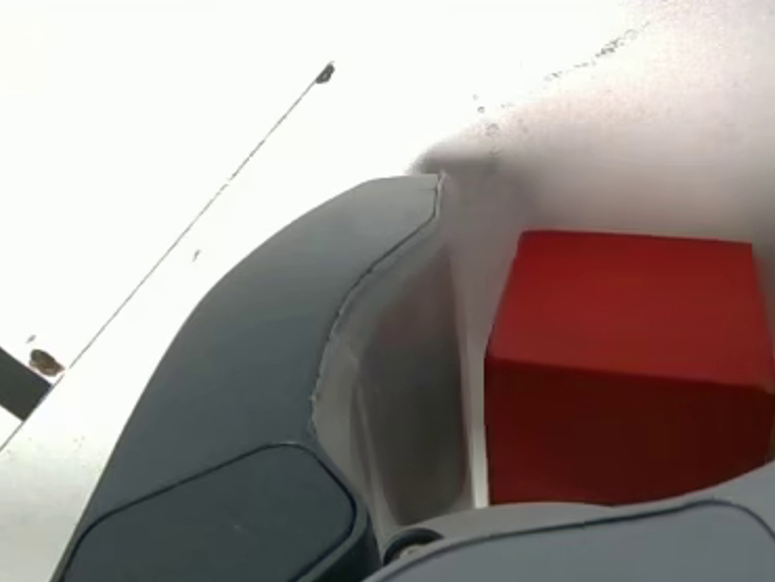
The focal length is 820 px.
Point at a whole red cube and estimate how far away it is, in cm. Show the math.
Position in the image: (629, 371)
Edge pixels: (484, 368), (773, 368)
Size in the image = 773 - 484 = 289 px
Actual size: about 3.9 cm
Distance = focal length * actual size / size in the image = 820 * 3.9 / 289 = 11.1 cm
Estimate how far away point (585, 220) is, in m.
0.146
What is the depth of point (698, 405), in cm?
11.0
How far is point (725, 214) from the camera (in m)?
0.139
